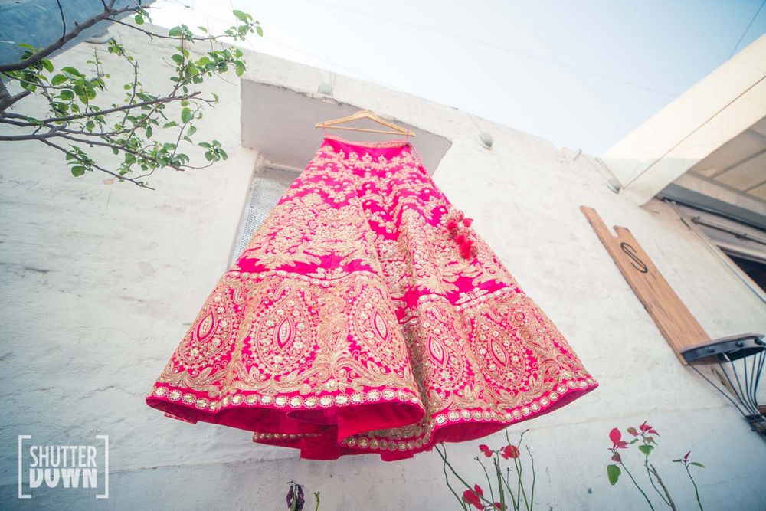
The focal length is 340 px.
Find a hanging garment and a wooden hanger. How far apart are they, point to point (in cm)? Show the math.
Hanging garment: at (367, 323), depth ≈ 77.9 cm
Wooden hanger: at (364, 116), depth ≈ 153.2 cm
Offset in the image plane ≈ 77.6 cm
Depth offset = 153.2 - 77.9 = 75.3 cm
Distance = √(offset in the image plane² + depth offset²) = √(77.6² + 75.3²) = 108.1 cm
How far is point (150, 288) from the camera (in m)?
1.128
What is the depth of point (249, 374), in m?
0.702
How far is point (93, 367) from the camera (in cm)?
95.6
